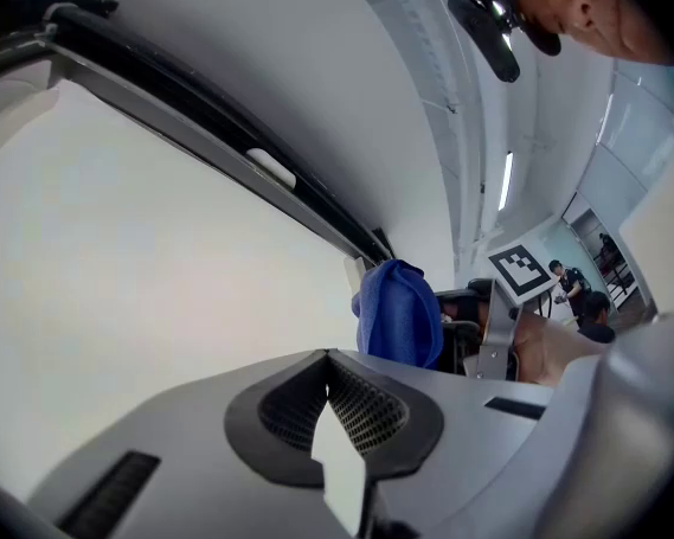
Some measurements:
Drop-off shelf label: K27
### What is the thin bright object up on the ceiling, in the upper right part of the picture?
It is a long, lit strip light.

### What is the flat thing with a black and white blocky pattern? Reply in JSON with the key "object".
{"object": "square marker board"}

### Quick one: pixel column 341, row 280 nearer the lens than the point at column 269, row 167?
No

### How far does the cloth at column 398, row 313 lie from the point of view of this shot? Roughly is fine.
161 mm or so.

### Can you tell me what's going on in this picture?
A wide-angle view from a gripper shows its dark textured fingers in front of a large pale surface, with a blue cloth ahead and people in a bright room at the right.

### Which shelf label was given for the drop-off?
Shelf label K27

